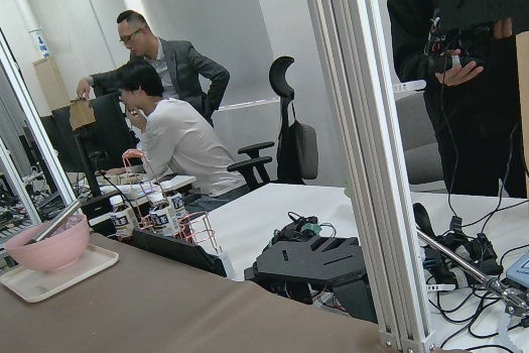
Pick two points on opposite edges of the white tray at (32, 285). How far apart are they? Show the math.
Actual size ~ 26.6 cm
Opposite edges: (10, 289), (118, 257)
Size in pixels = sqrt((118 - 10)**2 + (289 - 257)**2) = 113 px
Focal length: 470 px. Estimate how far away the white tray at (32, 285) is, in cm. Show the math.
Distance from the camera = focal length * actual size / size in pixels = 470 * 26.6 / 113 = 110.6 cm
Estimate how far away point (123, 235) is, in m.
1.274
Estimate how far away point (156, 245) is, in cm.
110.9
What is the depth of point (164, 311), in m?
0.835
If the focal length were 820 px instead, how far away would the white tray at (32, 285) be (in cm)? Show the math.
Distance from the camera = focal length * actual size / size in pixels = 820 * 26.6 / 113 = 193.0 cm
